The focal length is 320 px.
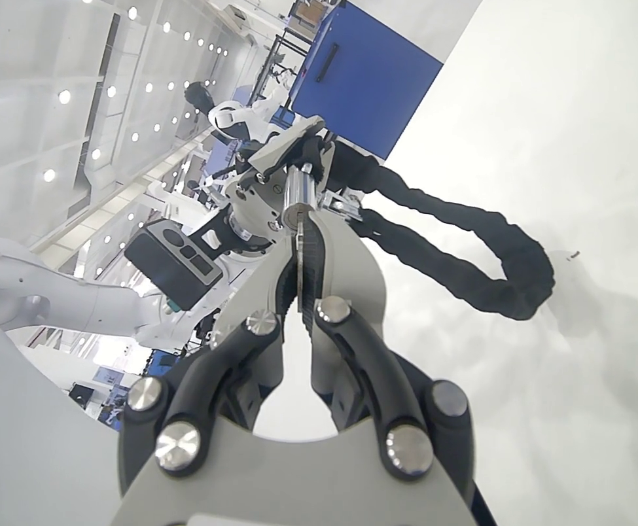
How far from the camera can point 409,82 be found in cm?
111.1

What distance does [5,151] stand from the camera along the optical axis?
3.33 meters

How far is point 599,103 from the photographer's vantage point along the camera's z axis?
316 mm

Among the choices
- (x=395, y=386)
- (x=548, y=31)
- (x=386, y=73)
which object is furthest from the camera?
(x=386, y=73)

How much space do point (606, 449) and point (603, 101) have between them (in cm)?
31.6

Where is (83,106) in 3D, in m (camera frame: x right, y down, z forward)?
(-3.659, -2.436, 4.253)

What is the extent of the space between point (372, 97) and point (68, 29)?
15.857ft

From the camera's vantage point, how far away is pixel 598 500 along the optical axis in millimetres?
213

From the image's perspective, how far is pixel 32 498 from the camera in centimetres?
26.7

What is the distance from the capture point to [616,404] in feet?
0.75

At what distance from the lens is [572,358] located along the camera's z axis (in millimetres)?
264

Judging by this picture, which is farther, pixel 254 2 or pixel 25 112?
pixel 254 2

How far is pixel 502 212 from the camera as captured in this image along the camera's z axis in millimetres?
377

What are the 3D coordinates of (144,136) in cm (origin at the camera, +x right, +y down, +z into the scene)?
(-360.4, -264.5, 597.9)

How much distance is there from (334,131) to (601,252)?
0.99 meters

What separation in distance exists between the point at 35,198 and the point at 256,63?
15.806ft

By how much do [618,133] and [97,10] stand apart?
589.8cm

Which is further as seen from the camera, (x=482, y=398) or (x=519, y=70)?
(x=519, y=70)

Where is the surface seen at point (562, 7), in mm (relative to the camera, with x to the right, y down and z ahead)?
(328, -338, 394)

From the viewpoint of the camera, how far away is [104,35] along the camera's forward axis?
3.98 meters

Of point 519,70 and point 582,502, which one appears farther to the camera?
point 519,70

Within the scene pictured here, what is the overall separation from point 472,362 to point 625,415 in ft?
0.41

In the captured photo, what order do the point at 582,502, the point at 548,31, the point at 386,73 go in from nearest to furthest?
the point at 582,502 < the point at 548,31 < the point at 386,73
